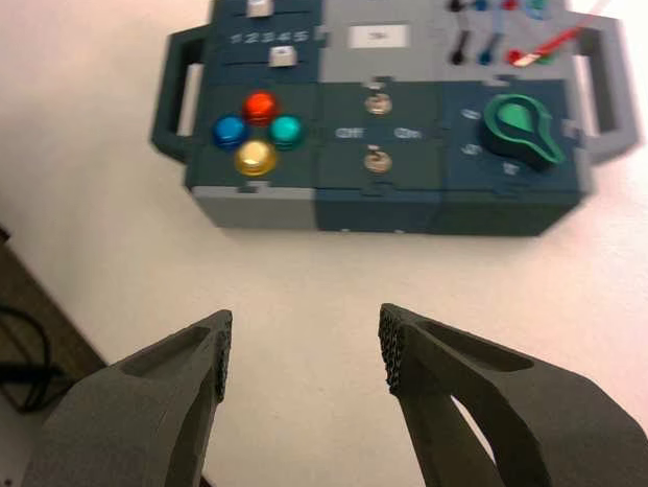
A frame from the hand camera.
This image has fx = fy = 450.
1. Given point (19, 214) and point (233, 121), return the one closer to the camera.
point (233, 121)
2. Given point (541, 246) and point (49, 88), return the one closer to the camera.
point (541, 246)
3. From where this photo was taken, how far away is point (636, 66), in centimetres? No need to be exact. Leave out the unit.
47
